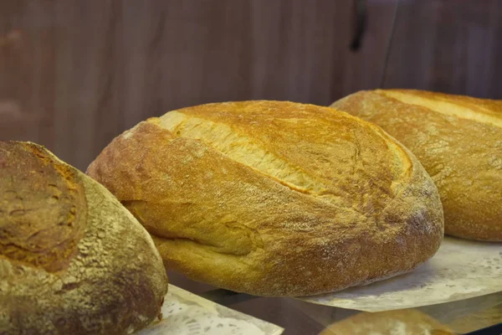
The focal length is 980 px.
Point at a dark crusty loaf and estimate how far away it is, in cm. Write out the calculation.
Pixel: (274, 197)
Edge pixels: (88, 169), (442, 222)
Size in pixels = √((442 − 88)² + (222 − 169)²) = 358 px
True size ≈ 27.0 cm
Distance from the camera = focal length × true size ÷ size in pixels = 980 × 27.0 ÷ 358 = 73.9 cm
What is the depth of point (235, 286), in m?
0.719
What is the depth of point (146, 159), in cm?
75.9
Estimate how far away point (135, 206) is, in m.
0.755
